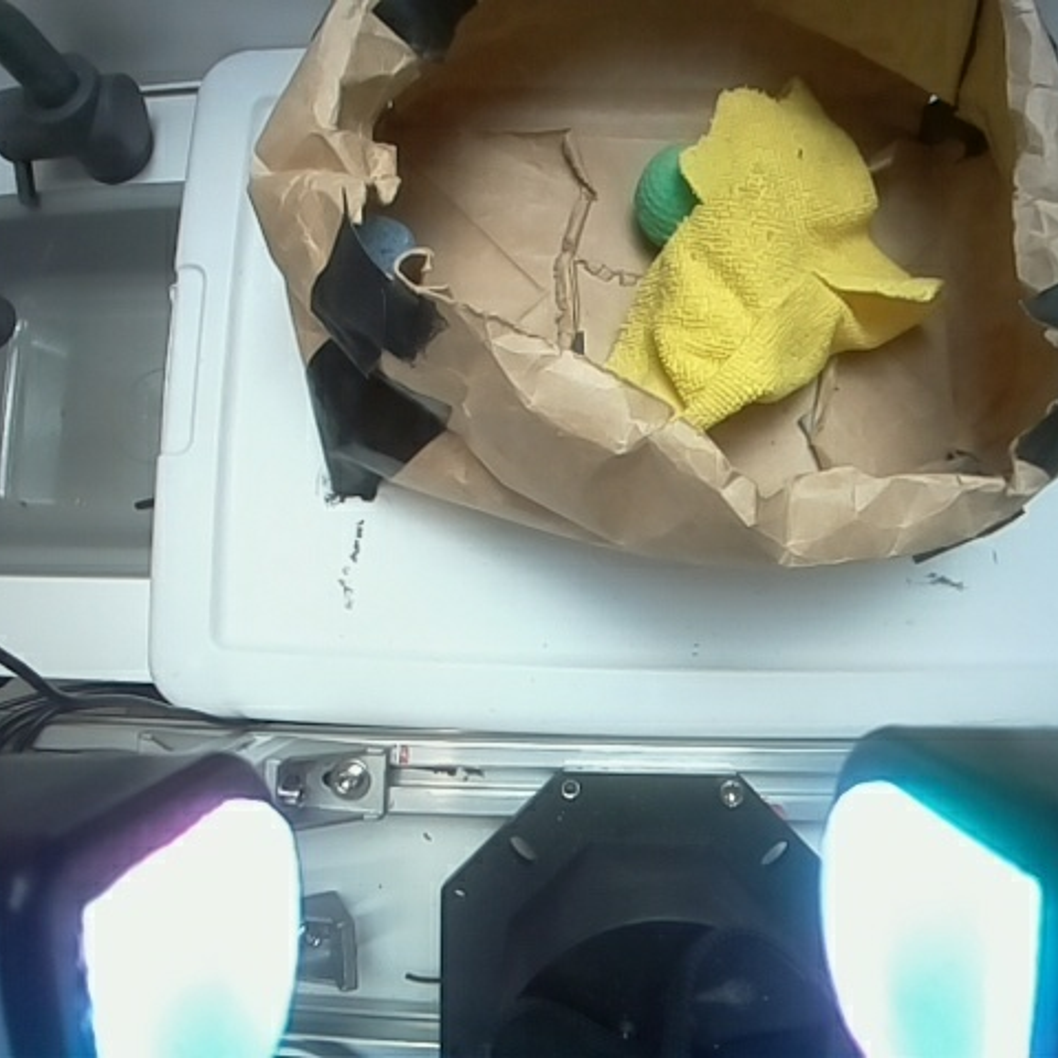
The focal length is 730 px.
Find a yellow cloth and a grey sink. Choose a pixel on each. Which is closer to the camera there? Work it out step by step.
Yellow cloth: pixel (770, 254), depth ≈ 24.3 cm
Grey sink: pixel (9, 417), depth ≈ 33.5 cm
Depths: 24.3 < 33.5
Answer: yellow cloth
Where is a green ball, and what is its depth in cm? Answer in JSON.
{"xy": [666, 188], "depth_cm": 27.2}
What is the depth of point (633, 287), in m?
0.30
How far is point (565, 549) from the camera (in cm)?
28.7
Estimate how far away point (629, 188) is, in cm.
30.3
